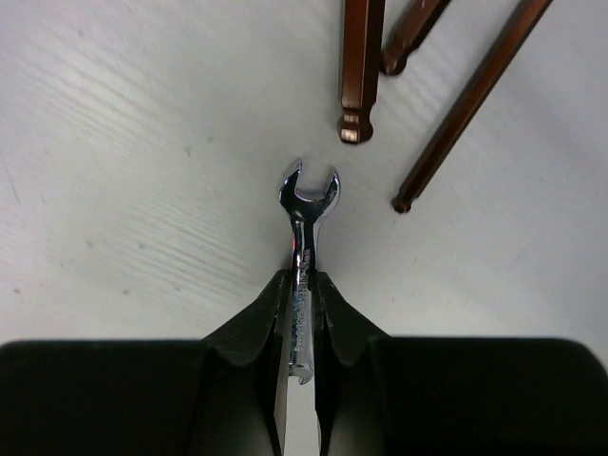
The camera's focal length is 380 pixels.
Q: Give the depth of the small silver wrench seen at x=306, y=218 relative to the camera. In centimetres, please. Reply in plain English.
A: Around 13.0 cm.
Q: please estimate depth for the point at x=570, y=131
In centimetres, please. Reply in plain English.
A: About 12.3 cm from the camera.
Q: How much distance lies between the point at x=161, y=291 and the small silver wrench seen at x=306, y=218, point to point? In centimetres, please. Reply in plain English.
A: 6.6 cm or so.
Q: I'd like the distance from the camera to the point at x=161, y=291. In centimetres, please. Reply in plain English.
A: About 14.7 cm.
